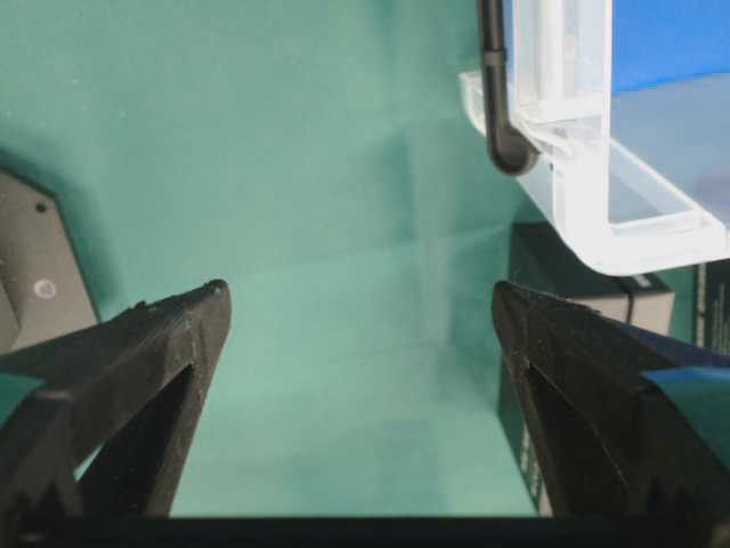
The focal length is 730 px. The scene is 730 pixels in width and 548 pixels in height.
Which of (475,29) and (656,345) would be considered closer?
(656,345)

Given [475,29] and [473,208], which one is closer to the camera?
[475,29]

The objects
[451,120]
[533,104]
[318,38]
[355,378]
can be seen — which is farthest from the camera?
[355,378]

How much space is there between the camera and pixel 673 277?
45.2cm

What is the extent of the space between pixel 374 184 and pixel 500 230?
81 mm

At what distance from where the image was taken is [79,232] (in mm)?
387

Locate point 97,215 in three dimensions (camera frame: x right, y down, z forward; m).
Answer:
(-0.135, -0.028, 0.384)

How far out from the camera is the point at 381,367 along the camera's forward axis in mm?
453

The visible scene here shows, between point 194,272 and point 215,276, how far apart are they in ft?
0.038

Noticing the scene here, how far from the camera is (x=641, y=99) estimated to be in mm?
367

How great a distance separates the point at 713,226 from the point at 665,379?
17.0 centimetres

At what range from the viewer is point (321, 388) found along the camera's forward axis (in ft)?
1.494

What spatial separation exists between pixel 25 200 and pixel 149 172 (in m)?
0.062

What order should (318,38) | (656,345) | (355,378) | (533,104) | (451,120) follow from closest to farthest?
(656,345)
(533,104)
(318,38)
(451,120)
(355,378)

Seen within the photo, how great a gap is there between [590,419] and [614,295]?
0.253 m

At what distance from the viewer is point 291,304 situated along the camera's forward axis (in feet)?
1.390

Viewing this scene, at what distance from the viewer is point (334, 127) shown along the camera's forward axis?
1.238 ft

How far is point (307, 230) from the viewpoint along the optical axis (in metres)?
0.403

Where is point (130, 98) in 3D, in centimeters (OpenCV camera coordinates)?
(-11.0, -8.4, 35.9)

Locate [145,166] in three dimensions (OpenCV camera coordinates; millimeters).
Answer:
(-107, -53, 375)

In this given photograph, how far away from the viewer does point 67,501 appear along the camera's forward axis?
0.310 ft

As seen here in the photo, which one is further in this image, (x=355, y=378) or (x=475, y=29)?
(x=355, y=378)

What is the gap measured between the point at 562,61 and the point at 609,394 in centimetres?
14.0
